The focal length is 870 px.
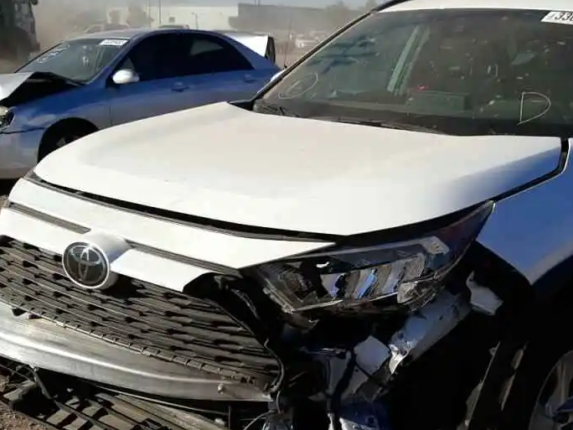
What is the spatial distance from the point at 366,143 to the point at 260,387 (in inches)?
42.2

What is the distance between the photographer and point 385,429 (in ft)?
7.48

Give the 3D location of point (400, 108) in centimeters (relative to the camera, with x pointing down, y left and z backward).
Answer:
(-43, -46, -351)

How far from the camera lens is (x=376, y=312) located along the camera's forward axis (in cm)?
229

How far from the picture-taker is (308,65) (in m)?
4.31

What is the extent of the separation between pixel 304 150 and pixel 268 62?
7566 millimetres

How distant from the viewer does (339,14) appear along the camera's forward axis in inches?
2379

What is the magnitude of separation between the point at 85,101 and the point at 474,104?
5789mm

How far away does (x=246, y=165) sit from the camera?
284 centimetres

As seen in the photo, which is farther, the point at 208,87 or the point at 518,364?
the point at 208,87

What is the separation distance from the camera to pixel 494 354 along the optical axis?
94.1 inches

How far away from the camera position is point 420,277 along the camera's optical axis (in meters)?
2.31

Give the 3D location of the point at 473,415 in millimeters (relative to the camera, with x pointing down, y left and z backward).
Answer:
(547, -511, -2322)

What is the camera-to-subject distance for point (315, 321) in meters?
2.31

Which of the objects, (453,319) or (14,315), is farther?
(14,315)

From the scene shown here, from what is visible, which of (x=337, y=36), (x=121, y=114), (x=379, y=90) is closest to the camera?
(x=379, y=90)

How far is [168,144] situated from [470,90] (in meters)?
1.24

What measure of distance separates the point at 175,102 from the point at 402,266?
7.11m

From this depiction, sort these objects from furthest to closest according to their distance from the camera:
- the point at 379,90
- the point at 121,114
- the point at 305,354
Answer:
1. the point at 121,114
2. the point at 379,90
3. the point at 305,354

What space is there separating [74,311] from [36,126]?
5807 mm

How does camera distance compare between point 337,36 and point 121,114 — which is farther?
point 121,114

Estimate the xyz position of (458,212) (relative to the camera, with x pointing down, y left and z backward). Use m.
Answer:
(-0.01, -0.49, -2.42)

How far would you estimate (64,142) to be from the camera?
331 inches
